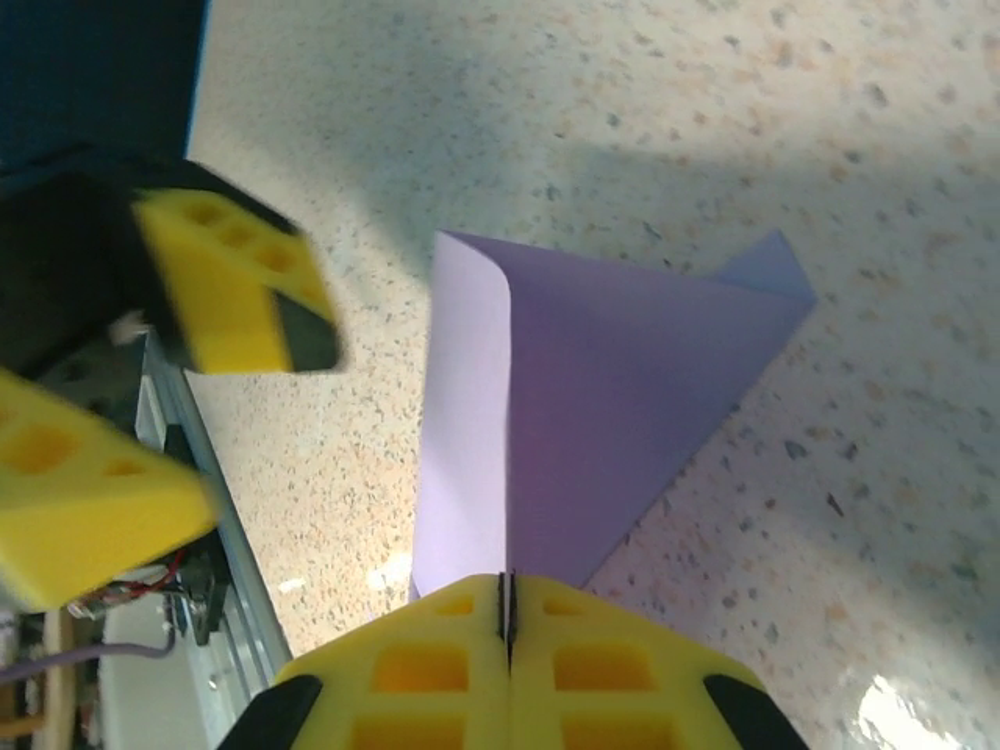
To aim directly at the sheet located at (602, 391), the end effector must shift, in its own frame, up.
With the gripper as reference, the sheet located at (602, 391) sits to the right.
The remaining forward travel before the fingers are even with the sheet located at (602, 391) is 2.6 cm.
